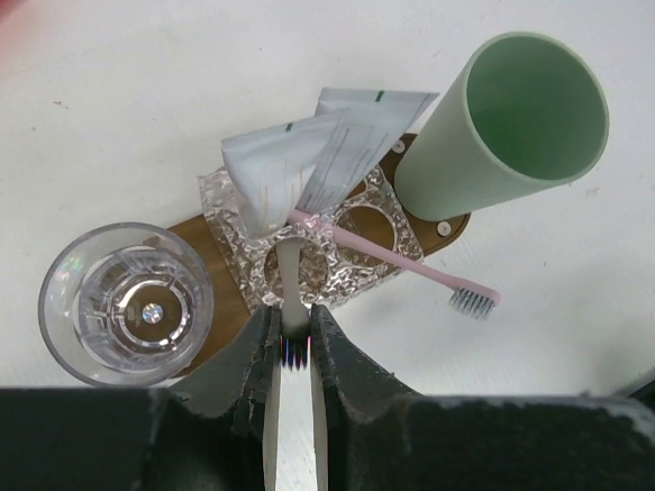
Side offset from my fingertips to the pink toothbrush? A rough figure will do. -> right 8 cm
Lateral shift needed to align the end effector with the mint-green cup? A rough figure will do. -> right 14 cm
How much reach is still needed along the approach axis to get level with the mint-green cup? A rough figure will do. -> approx. 17 cm
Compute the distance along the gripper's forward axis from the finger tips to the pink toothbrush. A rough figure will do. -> approx. 4 cm
